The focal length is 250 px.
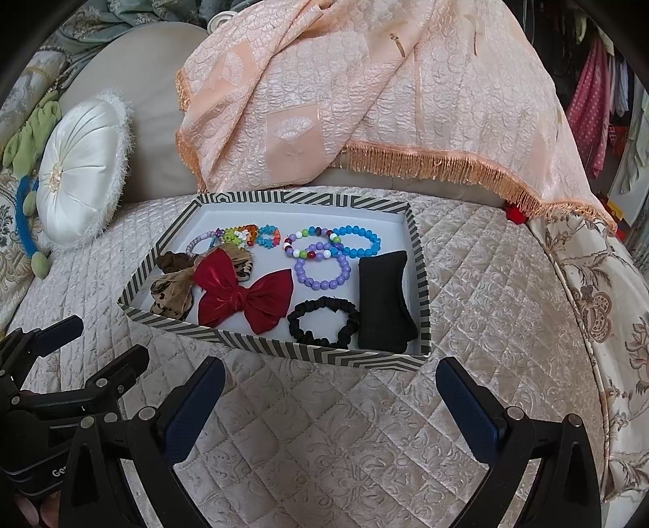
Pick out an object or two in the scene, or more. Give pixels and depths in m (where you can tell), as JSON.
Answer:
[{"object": "peach fringed cloth", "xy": [365, 94], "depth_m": 0.291}, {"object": "red bow", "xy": [243, 295], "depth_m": 0.239}, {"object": "striped shallow box", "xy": [284, 352], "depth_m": 0.207}, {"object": "floral valance", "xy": [600, 309]}, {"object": "black scrunchie", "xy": [323, 321], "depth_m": 0.244}, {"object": "white round cushion", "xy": [81, 171]}]

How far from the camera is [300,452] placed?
0.540ft

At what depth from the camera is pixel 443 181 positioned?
0.401m

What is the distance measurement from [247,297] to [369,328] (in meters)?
0.120

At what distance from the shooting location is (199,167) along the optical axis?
0.400 meters

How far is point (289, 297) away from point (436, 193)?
363mm

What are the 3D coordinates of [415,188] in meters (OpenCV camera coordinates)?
(0.165, -0.186, 0.419)

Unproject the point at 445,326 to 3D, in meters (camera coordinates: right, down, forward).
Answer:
(0.125, 0.041, 0.240)

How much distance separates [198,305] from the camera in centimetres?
24.0

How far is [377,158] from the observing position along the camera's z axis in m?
0.368

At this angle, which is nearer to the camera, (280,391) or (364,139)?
(280,391)

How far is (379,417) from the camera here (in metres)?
0.184

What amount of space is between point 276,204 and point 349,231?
12.1cm

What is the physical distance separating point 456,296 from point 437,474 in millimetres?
195

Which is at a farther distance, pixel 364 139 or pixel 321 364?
pixel 364 139

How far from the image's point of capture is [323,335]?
234mm

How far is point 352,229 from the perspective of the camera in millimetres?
330
